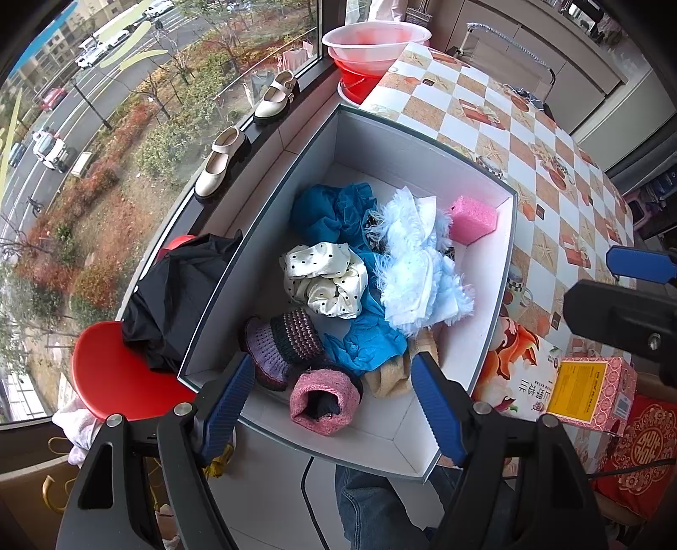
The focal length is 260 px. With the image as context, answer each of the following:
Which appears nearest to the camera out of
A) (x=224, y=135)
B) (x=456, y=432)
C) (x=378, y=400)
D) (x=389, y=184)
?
(x=456, y=432)

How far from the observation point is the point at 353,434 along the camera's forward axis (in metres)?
0.226

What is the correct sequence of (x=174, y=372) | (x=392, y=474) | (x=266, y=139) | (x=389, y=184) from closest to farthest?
1. (x=392, y=474)
2. (x=389, y=184)
3. (x=174, y=372)
4. (x=266, y=139)

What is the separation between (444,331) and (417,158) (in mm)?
186

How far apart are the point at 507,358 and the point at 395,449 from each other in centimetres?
14.2

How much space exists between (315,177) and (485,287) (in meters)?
0.207

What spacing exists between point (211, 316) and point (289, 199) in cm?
12.2

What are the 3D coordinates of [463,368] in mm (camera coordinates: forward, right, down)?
(189, 109, 66)

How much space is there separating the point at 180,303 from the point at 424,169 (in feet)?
1.448

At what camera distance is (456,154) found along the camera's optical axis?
206 millimetres

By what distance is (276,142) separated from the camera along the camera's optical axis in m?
0.843

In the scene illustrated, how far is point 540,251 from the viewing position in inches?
11.70

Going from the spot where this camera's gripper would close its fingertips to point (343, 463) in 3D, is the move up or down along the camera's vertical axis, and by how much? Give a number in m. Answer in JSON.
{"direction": "down", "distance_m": 0.088}

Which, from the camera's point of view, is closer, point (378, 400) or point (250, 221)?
point (378, 400)

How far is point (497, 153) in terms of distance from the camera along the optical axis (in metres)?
0.326

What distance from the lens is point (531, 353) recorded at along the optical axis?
20.5 centimetres

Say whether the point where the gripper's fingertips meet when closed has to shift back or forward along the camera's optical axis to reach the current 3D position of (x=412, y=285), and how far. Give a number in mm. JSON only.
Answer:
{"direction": "forward", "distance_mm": 48}

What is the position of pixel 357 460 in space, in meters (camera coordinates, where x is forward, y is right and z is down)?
(0.164, 0.019, 0.128)

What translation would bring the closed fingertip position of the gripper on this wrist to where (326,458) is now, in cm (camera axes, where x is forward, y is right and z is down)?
(2.4, -0.3, 8.4)

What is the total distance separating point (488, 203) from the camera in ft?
0.786

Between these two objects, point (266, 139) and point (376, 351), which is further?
point (266, 139)

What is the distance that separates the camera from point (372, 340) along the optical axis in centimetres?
22.6

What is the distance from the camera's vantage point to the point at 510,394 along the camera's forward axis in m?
0.196

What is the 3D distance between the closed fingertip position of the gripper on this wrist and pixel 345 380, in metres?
0.085

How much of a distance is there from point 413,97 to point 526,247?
0.303 metres

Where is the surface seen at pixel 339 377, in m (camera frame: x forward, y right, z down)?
(0.205, 0.007, 0.073)
